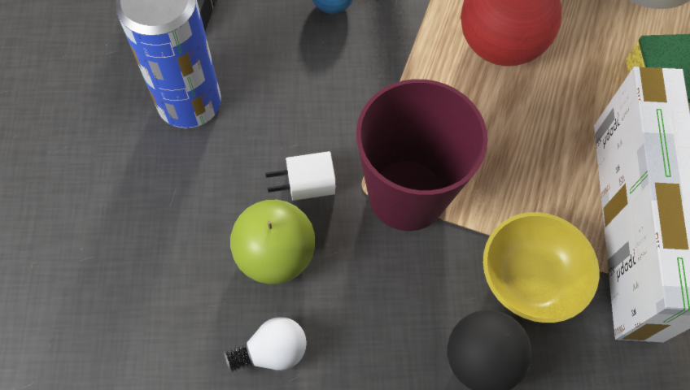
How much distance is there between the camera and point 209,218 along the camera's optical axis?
56.6 centimetres

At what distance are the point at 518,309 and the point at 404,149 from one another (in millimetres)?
148

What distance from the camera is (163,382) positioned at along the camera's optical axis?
20.26 inches

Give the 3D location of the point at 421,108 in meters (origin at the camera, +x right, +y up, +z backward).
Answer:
(0.055, 0.062, -0.525)

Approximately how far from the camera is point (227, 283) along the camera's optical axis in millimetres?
545

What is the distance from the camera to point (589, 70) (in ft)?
2.056

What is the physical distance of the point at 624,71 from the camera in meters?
0.627

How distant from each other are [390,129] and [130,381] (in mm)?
259

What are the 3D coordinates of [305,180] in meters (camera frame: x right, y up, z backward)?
(-0.030, 0.011, -0.552)

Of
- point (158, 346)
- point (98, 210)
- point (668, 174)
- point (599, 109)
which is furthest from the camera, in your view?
point (599, 109)

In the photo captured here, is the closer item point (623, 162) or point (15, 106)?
point (623, 162)

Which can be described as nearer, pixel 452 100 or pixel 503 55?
pixel 452 100

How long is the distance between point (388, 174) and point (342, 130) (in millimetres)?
56

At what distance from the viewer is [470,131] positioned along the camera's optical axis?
506mm

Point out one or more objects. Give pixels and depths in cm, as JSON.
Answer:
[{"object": "cup", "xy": [418, 150], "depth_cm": 56.9}, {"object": "bowl", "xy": [541, 267], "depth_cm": 54.9}]

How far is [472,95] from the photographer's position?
0.614m

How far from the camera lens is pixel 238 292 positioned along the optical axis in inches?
21.34

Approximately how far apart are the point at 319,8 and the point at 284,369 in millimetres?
312
